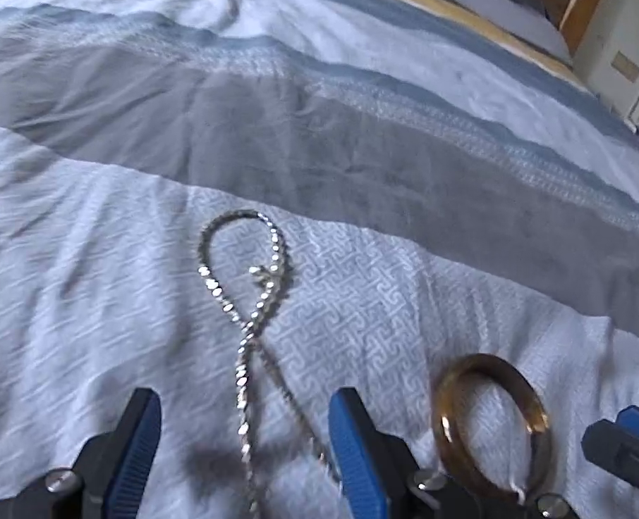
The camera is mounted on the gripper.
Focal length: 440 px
distant one of the surface at (406, 121), the surface at (278, 302): surface at (406, 121)
the surface at (286, 53) compared to the surface at (572, 374), nearer: surface at (572, 374)
the surface at (63, 260) depth (centimetres): 15.1
the surface at (424, 10) camera range (centimetres): 90.3
Euclidean the surface at (406, 121)–the surface at (286, 53) (centimetres): 13.5
